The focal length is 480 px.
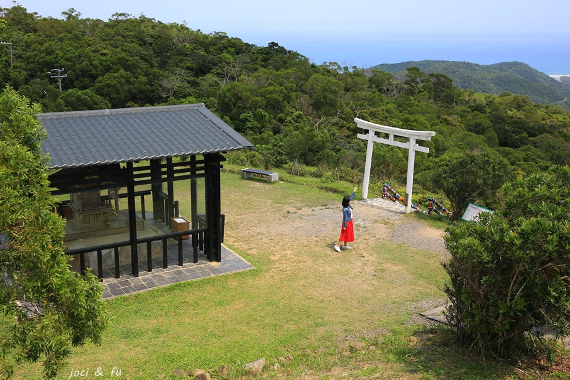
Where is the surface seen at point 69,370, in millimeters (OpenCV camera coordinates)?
(-2573, 2153, 5693)

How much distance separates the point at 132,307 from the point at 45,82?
34.4m

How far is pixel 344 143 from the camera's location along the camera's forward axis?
29309mm

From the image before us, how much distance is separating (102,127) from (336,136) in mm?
22658

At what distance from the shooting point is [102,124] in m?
8.75

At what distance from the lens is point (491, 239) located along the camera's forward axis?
18.3 ft

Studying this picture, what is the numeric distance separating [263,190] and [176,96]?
2670cm

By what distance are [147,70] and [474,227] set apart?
39.5 metres

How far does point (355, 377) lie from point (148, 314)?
135 inches

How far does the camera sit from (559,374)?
5.35 m

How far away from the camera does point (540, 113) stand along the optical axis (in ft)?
179

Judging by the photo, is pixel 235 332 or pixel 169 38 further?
pixel 169 38

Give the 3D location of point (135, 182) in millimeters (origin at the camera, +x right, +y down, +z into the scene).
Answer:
(-2629, -132, 8455)

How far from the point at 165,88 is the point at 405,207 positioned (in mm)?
31067

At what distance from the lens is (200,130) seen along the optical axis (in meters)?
9.12

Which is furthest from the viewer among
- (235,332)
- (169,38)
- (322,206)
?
(169,38)

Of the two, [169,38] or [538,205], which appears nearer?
[538,205]

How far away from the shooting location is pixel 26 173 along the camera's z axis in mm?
3779

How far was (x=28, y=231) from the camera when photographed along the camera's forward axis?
11.9 feet

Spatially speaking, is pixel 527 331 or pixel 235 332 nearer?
pixel 527 331

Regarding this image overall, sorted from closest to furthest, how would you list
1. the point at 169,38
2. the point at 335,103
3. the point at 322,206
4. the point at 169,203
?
the point at 169,203 < the point at 322,206 < the point at 335,103 < the point at 169,38

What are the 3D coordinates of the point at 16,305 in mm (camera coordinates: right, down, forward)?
(-2103, 904, 3728)

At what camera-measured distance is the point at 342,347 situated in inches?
257
